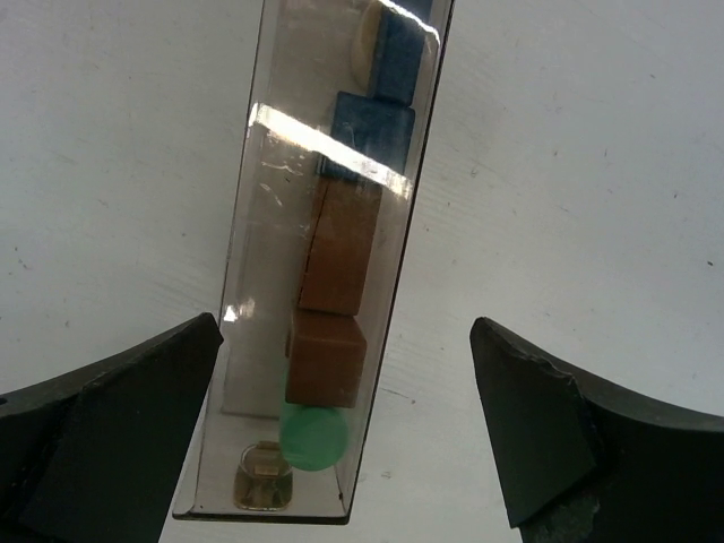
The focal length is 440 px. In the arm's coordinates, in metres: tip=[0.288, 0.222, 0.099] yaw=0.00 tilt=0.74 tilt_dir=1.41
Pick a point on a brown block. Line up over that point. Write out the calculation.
Brown block: at (328, 345)
Going straight down, the gripper lands at: (332, 298)
Gap right in the picture: about -0.004 m
Gap up in the picture: about -0.014 m
Picture right, in the arm's axes = (cos(yaw), sin(yaw)) = (cos(0.00), sin(0.00)) = (1.000, 0.000)
Picture up, in the arm's axes = (-sin(yaw), cos(yaw)) = (0.000, 1.000)
Move = gap right * picture right + gap up * picture up = -0.004 * (1.000, 0.000) + (-0.014) * (0.000, 1.000) = (-0.004, -0.014) m
Goal = tip + move = (0.288, 0.222) + (-0.004, -0.014) = (0.284, 0.208) m
Length of the move = sqrt((-0.004)^2 + (-0.014)^2) = 0.015 m
Already lined up (within 0.02 m)? 0.015 < 0.02, so yes
